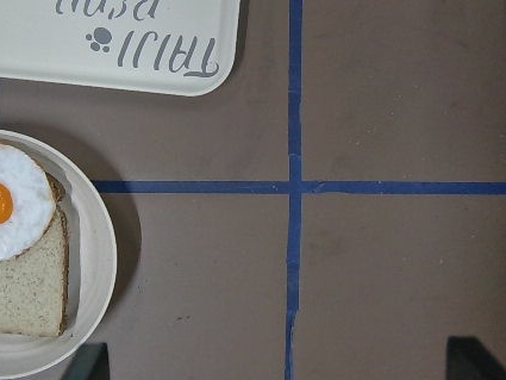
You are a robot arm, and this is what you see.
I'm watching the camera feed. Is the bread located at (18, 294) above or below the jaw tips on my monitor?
Above.
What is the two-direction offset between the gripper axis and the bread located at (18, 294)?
18.5 centimetres to the left, then 8.7 centimetres down.
